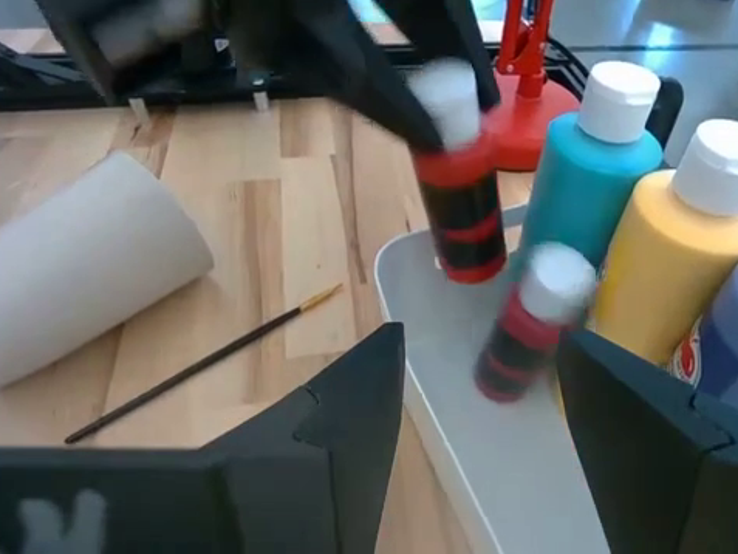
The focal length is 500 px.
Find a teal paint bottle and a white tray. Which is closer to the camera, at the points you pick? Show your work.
Teal paint bottle: pixel (604, 150), depth ≈ 20.7 cm
White tray: pixel (500, 446), depth ≈ 26.0 cm
Comparison: 20.7 < 26.0
Answer: teal paint bottle
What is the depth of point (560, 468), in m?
0.254
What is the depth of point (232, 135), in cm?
44.1
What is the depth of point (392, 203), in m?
0.392
